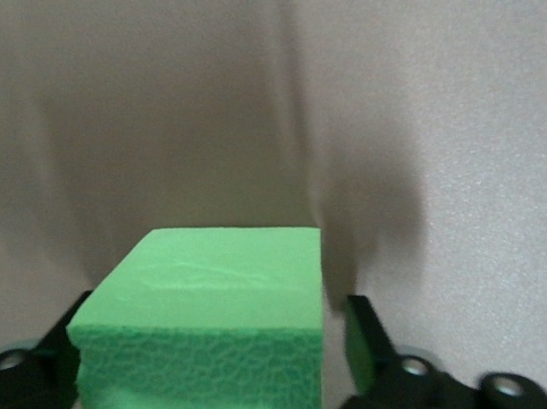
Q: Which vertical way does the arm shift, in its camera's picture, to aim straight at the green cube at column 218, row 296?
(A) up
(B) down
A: (A)
